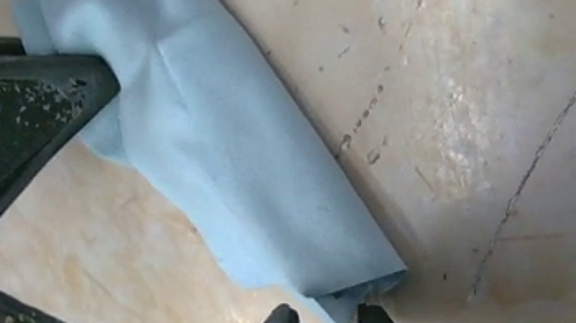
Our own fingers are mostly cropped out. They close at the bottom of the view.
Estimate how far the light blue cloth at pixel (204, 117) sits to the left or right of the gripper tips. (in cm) left by 2.9 centimeters
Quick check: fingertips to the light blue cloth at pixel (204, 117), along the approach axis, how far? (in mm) 35 millimeters
